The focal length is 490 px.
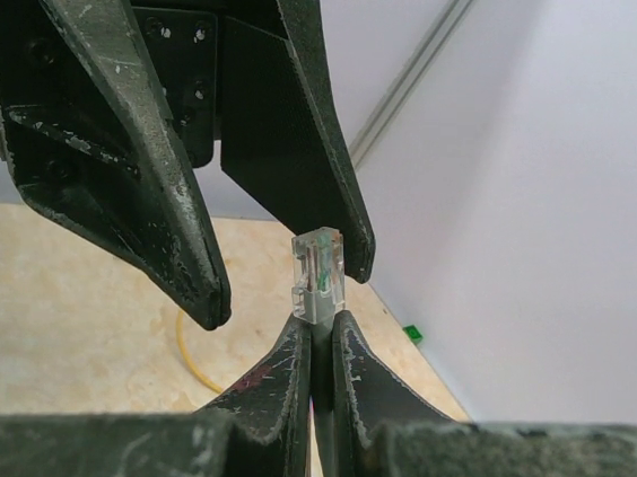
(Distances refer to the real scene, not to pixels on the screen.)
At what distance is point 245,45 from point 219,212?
785 millimetres

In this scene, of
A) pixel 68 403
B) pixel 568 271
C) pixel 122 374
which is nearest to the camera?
pixel 68 403

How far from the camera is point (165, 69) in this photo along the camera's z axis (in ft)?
0.486

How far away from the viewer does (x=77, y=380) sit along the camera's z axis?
49.2 centimetres

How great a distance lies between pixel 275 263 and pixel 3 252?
388 mm

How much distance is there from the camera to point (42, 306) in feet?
1.761

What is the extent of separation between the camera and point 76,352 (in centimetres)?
51.5

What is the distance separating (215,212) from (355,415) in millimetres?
859

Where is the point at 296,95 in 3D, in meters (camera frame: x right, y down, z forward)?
(-0.006, -0.037, 0.128)

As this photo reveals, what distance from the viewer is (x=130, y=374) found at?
52.8 cm

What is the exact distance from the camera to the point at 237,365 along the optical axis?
0.615 meters

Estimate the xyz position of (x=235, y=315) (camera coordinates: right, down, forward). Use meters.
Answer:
(-0.115, 0.107, 0.684)

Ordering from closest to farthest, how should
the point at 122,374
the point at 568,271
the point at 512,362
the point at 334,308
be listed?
the point at 334,308, the point at 122,374, the point at 568,271, the point at 512,362

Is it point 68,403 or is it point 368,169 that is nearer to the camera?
point 68,403

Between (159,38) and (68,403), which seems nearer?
(159,38)

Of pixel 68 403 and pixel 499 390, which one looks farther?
pixel 499 390

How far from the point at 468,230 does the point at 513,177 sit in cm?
11.6

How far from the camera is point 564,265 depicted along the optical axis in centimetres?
72.1

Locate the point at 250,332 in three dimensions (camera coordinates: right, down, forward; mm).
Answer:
(-93, 129, 673)

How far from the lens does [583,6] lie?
0.709 meters

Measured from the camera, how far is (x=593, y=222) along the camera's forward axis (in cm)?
69.4

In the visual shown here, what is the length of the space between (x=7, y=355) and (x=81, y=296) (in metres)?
0.111

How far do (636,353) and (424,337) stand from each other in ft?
1.134
